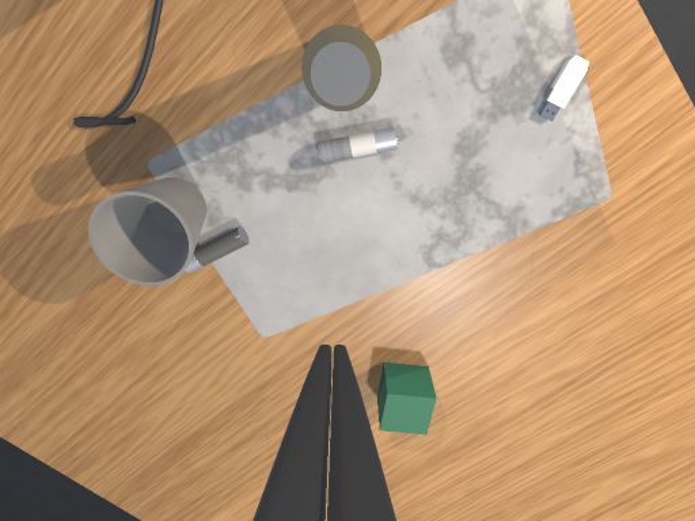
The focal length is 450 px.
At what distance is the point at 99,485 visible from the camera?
576 mm

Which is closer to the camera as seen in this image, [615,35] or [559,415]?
[615,35]

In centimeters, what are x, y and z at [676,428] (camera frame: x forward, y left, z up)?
(53.2, -38.7, -19.7)

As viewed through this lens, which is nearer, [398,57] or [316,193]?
[398,57]

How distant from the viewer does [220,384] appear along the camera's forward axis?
1.654 ft

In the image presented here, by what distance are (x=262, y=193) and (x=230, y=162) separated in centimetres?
3.9

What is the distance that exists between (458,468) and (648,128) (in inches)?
16.87

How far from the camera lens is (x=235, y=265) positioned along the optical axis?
43.9 centimetres

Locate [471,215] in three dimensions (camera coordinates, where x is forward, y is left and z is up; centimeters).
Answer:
(41.6, -11.4, 4.2)

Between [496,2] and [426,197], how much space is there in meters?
0.159

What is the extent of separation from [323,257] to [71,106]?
24.8 cm

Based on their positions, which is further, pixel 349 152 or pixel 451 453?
pixel 451 453

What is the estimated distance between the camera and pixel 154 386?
50.5cm

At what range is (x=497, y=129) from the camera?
38.3 centimetres

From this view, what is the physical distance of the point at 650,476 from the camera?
1.864 feet

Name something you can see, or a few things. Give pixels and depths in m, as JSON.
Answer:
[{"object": "battery", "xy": [357, 145], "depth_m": 0.371}, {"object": "block", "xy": [405, 398], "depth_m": 0.448}, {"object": "plug", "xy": [564, 86], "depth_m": 0.361}, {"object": "cup", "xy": [148, 231], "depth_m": 0.402}, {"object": "bottle", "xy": [341, 68], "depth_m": 0.225}]

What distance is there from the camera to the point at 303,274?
44.3 centimetres

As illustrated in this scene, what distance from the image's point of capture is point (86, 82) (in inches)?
14.45
